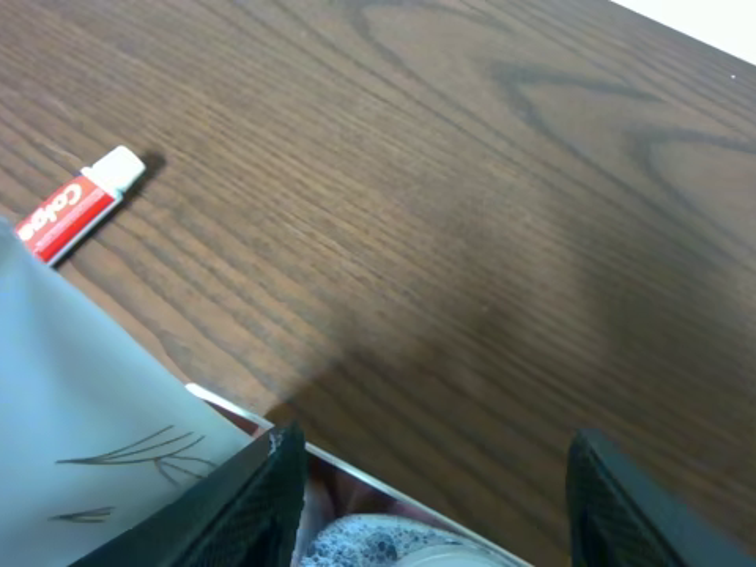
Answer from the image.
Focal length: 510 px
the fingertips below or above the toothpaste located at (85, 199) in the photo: Below.
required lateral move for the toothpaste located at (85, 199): Left.
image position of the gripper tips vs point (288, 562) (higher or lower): Higher.
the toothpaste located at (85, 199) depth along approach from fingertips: 0.17 m.
